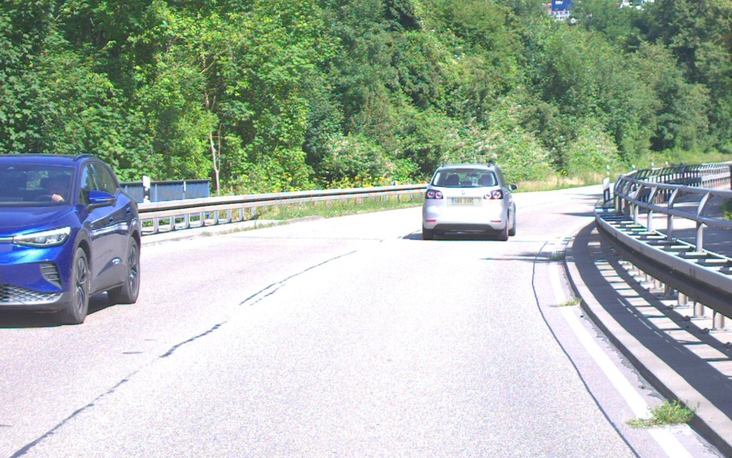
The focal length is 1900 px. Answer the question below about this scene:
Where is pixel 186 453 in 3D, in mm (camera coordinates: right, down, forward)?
(-932, 1153, 9914)

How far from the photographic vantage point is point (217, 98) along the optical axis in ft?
169

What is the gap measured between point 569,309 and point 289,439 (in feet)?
30.8

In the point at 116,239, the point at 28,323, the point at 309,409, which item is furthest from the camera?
the point at 116,239

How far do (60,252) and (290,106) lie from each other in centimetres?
4195

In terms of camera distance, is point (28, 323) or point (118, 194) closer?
point (28, 323)

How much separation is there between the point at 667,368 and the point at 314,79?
50437 millimetres

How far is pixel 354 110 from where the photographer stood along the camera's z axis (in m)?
74.8

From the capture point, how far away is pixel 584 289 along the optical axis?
2223 centimetres

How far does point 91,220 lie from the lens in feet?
59.9

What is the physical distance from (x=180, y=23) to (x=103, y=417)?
113ft

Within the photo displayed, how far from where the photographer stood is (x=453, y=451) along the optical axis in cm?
1001

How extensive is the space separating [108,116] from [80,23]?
9.71 feet

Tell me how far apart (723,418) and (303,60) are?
169 feet

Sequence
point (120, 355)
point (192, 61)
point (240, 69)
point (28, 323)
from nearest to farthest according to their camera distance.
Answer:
point (120, 355)
point (28, 323)
point (192, 61)
point (240, 69)

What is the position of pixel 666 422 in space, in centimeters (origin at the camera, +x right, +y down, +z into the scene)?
(175, 112, 1112)

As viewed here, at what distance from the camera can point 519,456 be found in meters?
9.88

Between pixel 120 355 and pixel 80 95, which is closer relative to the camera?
pixel 120 355

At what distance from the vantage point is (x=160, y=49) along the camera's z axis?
1795 inches

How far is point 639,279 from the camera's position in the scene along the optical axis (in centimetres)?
2266

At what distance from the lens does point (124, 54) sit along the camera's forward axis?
144ft

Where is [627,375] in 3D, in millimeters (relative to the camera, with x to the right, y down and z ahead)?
(1850, 1026, 13482)

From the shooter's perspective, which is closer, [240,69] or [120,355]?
[120,355]
